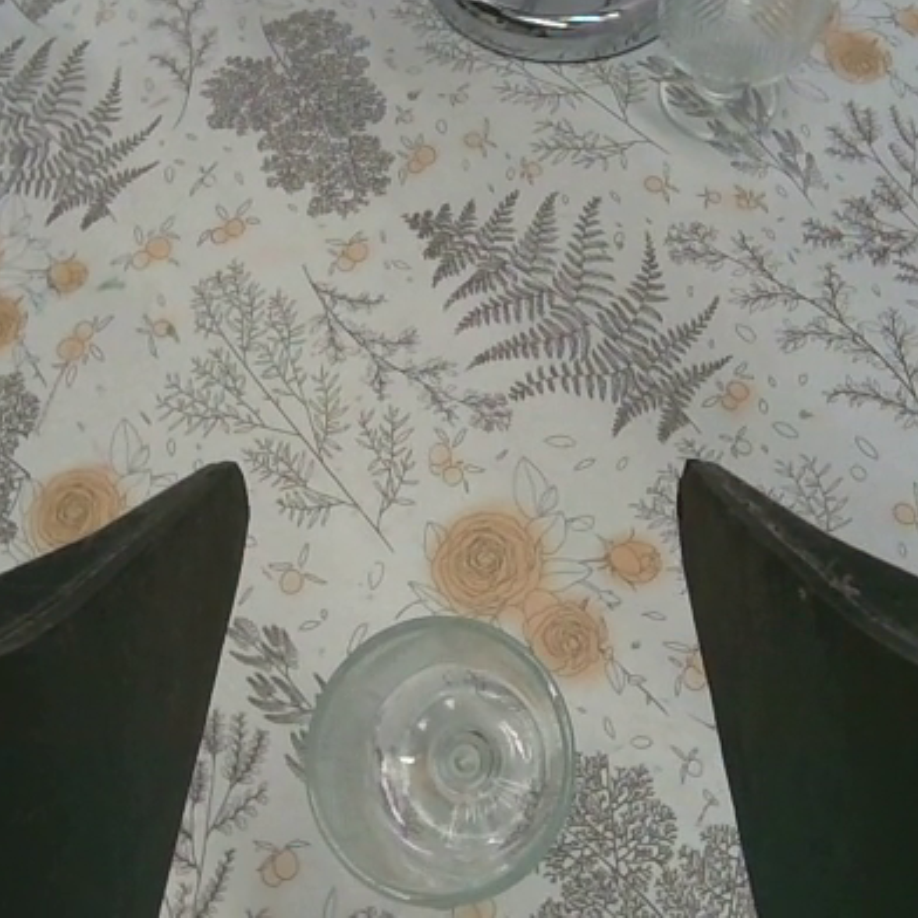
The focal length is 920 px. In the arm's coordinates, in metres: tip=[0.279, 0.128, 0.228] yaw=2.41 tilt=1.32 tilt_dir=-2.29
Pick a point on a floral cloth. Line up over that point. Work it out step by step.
Floral cloth: at (345, 251)
Going straight down, the gripper lands at: (507, 669)
Error right in the image: about -0.071 m
Error up in the image: about 0.182 m
Image right, in the arm's axes = (cos(yaw), sin(yaw)) = (cos(2.41), sin(2.41)) = (-0.744, 0.668)
Image up, in the arm's axes = (-sin(yaw), cos(yaw)) = (-0.668, -0.744)
Move = error right * image right + error up * image up = -0.071 * (-0.744, 0.668) + 0.182 * (-0.668, -0.744) = (-0.069, -0.183) m
Goal = tip + move = (0.279, 0.128) + (-0.069, -0.183) = (0.210, -0.055) m
Distance to move = sqrt((-0.069)^2 + (-0.183)^2) = 0.196 m
Lined up already (within 0.02 m)? 0.196 >= 0.02, so no
